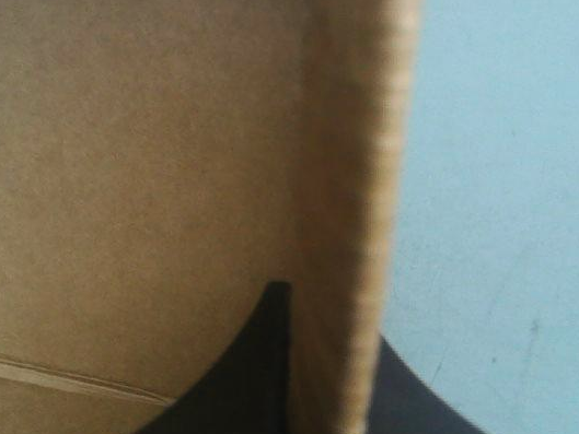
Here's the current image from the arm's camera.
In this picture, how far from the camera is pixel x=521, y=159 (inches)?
16.1 inches
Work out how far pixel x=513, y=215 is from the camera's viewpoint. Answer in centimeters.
39.7 centimeters
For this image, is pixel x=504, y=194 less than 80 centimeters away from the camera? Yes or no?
yes
